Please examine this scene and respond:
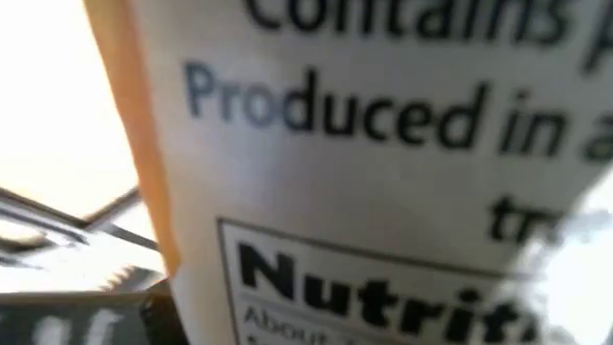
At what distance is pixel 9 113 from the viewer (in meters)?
0.272

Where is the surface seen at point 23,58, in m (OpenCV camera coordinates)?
(-0.212, -0.086, 0.247)

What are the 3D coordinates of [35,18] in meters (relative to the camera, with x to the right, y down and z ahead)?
(-0.191, -0.109, 0.232)

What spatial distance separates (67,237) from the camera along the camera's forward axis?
424 mm

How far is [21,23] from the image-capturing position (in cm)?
23.0

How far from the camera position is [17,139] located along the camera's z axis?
0.293 metres

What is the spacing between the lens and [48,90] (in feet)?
0.904

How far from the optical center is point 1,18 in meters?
0.223

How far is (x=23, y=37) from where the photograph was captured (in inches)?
9.33

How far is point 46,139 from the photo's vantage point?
0.310 m

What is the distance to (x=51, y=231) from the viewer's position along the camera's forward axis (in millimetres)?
399

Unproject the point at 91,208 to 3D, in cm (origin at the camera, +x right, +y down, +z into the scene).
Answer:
(-26.9, 4.5, 41.6)
